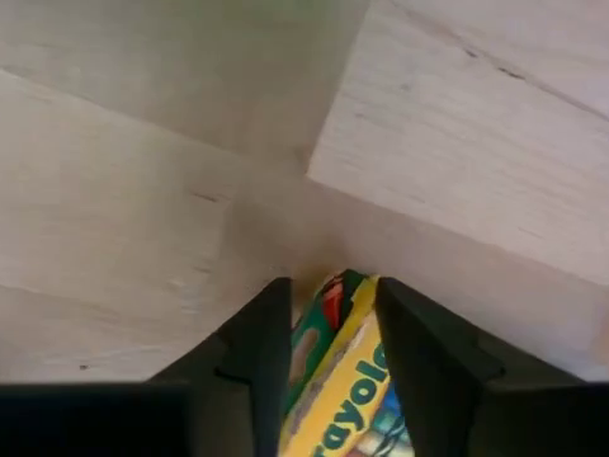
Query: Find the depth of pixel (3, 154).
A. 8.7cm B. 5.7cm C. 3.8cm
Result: A
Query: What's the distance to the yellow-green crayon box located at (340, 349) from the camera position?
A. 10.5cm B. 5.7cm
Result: A
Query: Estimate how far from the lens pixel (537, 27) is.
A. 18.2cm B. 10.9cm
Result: B
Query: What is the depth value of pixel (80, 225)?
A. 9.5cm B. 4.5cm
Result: A
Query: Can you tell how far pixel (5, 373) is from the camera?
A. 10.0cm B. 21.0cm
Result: A
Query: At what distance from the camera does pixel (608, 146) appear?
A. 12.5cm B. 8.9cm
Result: A
